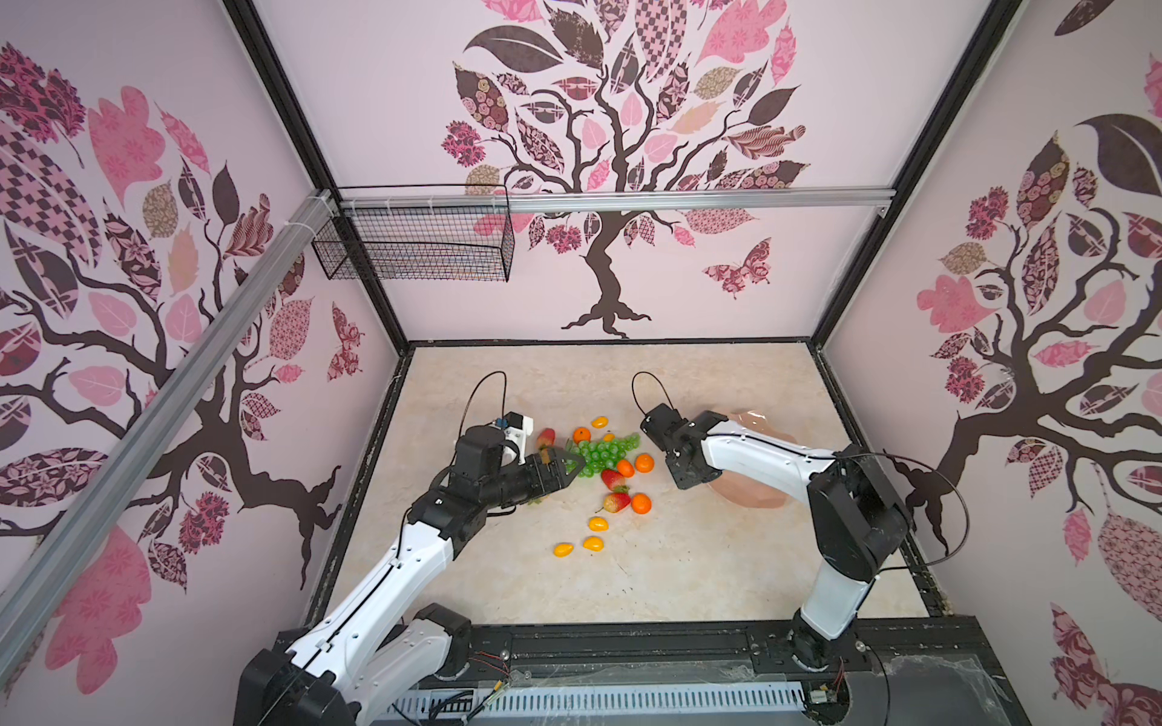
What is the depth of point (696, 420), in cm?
69.0
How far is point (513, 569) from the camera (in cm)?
85.7
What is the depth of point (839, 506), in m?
0.477
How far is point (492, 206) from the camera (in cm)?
91.9
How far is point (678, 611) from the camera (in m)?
0.803
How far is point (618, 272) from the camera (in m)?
1.119
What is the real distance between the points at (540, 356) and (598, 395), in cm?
21.7
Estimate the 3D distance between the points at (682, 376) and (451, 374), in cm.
61.6
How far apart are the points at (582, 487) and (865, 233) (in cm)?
88.0
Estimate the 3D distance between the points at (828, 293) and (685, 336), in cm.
39.2
